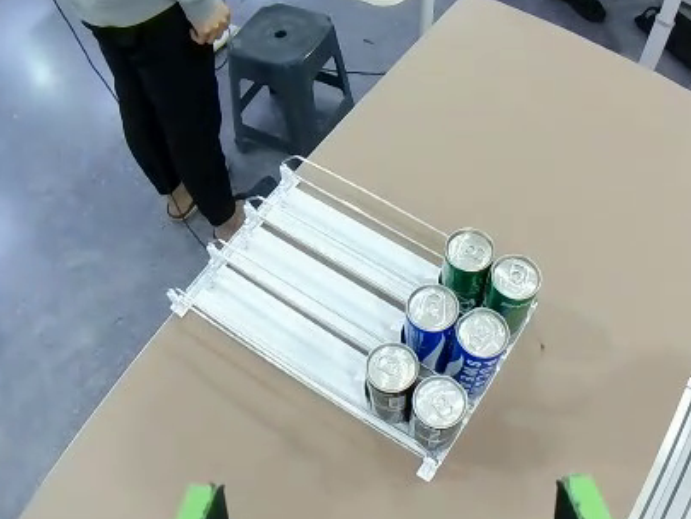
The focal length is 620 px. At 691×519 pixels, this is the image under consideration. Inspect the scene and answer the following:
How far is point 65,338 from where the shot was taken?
174.0 centimetres

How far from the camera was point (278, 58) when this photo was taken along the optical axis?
167.0 centimetres

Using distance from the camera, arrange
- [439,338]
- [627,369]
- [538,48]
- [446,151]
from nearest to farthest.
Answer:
[439,338]
[627,369]
[446,151]
[538,48]

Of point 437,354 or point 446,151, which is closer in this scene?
point 437,354

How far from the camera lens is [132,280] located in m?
1.828

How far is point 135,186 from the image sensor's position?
2010 millimetres

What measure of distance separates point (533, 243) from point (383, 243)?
0.197m

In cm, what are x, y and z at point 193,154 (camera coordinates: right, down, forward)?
(-36.9, -25.6, 144.9)

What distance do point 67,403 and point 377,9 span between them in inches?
74.69

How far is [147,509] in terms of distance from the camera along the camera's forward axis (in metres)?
0.638

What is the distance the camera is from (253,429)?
679 millimetres

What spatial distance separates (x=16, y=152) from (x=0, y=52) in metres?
0.766

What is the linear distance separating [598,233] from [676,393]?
0.790 feet

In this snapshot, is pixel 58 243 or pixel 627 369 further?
pixel 58 243

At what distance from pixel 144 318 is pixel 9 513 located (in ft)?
2.338

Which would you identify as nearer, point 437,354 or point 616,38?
point 437,354

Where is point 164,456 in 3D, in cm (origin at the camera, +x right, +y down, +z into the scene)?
(-21.3, 22.5, 66.8)

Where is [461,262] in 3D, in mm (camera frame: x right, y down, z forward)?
(116, 2, 609)

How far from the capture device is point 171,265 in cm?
184.7

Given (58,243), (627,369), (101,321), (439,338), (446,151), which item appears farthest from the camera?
(58,243)

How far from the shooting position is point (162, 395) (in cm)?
70.6

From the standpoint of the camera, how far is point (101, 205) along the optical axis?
1.981m

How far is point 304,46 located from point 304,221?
1044 mm
